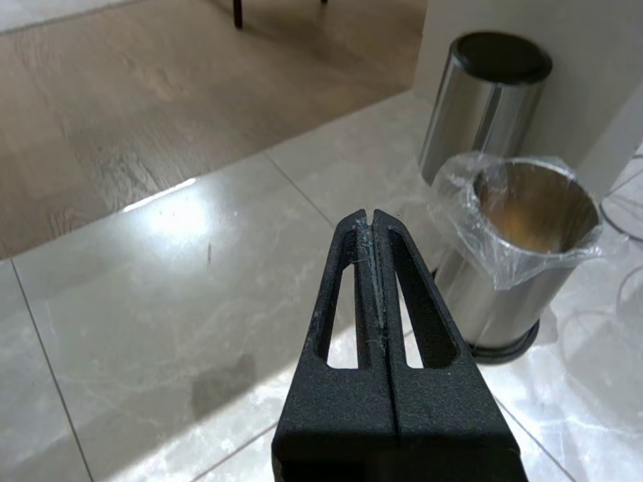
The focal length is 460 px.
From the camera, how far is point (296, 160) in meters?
1.194

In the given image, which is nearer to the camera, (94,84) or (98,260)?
(98,260)

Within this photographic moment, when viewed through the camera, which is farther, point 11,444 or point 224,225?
point 224,225

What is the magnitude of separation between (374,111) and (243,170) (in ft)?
1.408

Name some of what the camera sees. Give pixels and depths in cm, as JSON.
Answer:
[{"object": "dark-lidded bin", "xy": [486, 101], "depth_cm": 90.4}]

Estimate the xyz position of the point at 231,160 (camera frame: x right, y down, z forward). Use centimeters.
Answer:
(-22.9, -20.3, 119.0)

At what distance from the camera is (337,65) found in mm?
1503

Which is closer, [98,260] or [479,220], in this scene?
[479,220]

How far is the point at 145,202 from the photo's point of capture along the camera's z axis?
108.0cm

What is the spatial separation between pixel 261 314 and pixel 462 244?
41.9cm

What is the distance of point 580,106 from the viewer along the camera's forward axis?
3.157ft

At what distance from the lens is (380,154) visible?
1.210m

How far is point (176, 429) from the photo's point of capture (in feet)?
2.437

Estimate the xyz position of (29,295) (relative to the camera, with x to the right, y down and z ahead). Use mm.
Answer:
(-569, 107, 905)

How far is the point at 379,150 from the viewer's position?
1.222m

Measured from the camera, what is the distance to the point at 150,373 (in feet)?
2.637

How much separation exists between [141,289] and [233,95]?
710mm

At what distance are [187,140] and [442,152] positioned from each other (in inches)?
25.95
